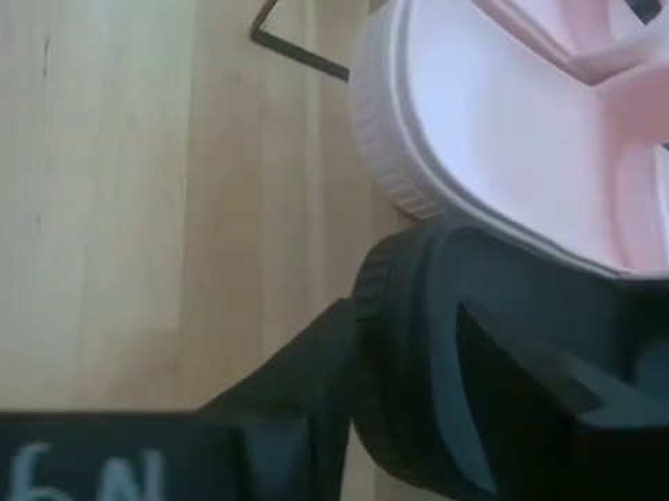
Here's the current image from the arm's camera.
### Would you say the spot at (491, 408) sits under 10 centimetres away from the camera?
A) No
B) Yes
B) Yes

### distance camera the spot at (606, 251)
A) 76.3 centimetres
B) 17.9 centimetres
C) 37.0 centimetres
B) 17.9 centimetres

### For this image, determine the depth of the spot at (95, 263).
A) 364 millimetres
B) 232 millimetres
B) 232 millimetres

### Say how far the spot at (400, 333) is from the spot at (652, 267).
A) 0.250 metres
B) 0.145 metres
B) 0.145 metres

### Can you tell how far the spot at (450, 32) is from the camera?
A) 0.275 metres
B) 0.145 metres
B) 0.145 metres

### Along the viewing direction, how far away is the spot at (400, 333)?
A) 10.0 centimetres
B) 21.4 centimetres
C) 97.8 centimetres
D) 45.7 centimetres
A) 10.0 centimetres

